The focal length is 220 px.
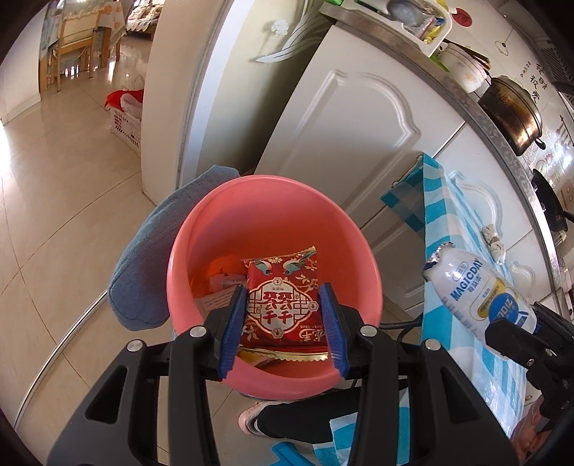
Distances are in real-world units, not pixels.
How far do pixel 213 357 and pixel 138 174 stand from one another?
0.941 meters

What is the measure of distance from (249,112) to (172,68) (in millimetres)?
294

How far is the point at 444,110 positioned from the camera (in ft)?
1.159

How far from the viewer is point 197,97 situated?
337 mm

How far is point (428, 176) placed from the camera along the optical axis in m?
0.403

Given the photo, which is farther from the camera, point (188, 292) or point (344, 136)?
point (344, 136)

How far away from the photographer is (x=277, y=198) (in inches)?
10.31

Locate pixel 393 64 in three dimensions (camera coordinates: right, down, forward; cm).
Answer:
(25.6, -39.6, 35.1)

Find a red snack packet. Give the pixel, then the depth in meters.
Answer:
(282, 303), 0.112 meters

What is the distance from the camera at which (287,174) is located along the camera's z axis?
69.3 centimetres

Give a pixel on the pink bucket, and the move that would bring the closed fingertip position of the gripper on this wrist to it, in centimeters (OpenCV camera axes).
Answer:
[358, 258], offset (9.2, -0.5, 12.5)

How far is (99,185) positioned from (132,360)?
939 mm

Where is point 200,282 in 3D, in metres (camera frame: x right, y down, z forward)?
(-0.137, 0.080, 0.337)

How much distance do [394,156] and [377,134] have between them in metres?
0.073

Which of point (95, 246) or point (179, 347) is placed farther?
point (95, 246)

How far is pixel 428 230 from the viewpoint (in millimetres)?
288

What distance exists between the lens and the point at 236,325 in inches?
3.56

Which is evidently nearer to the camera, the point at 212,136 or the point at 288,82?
the point at 212,136

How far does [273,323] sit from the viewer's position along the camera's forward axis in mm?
106
